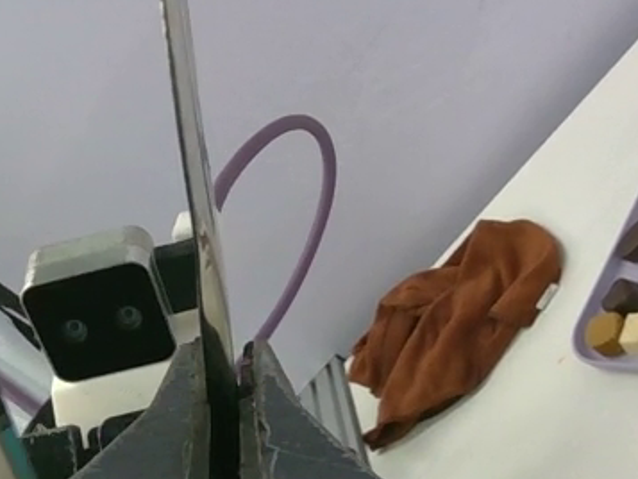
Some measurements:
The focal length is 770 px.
How far back from the lens is the surface at (370, 333)?

0.780 m

Which is further into the scene, the surface at (481, 242) or the surface at (621, 376)?

The surface at (481, 242)

how far away is the surface at (401, 436) from the camera in this shot

0.714 m

